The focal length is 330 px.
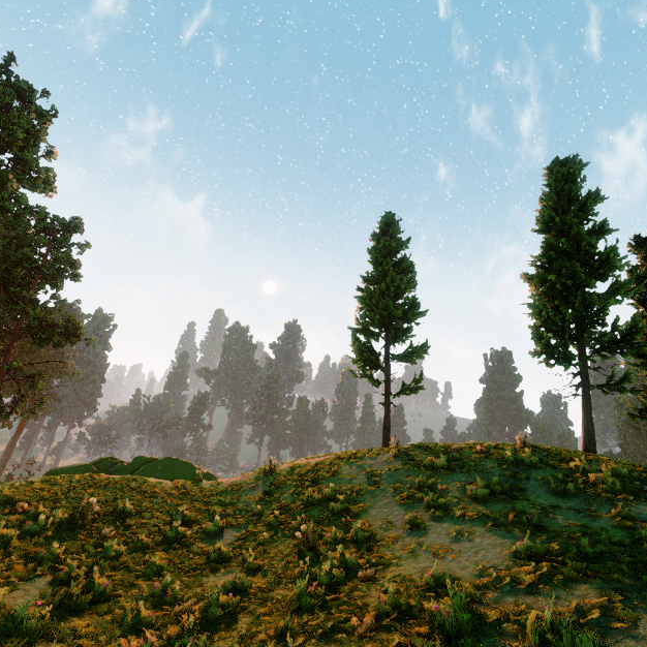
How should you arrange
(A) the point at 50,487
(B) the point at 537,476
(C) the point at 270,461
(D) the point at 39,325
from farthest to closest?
(D) the point at 39,325, (C) the point at 270,461, (A) the point at 50,487, (B) the point at 537,476

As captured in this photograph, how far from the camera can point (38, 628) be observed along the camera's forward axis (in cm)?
457

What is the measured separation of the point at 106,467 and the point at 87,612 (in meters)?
15.6

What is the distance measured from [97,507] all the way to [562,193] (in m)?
24.5

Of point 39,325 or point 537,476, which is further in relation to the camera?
point 39,325

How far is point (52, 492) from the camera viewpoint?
36.1 ft

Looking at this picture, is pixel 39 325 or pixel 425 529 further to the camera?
pixel 39 325

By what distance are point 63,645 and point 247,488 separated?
415 inches

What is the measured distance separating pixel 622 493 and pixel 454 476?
4.39 metres

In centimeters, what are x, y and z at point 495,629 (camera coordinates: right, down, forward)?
(226, 402, 432)

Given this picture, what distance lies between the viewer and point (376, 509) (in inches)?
418

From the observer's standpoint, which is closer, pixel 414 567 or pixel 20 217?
pixel 414 567

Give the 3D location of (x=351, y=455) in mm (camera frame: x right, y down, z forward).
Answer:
(1394, 6405, 16021)

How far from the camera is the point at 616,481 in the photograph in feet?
30.3

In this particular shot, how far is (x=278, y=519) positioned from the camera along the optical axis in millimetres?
11249

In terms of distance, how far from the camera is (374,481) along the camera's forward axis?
40.8ft

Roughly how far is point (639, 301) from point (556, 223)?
351 inches

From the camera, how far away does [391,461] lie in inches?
546

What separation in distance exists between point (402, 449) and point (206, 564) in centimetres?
963

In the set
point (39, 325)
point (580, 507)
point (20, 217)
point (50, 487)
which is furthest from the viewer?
point (20, 217)

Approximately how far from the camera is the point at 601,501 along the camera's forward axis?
8.46 metres

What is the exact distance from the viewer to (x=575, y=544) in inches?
253

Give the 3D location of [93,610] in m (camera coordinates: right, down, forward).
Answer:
(-3.90, 4.88, 5.60)
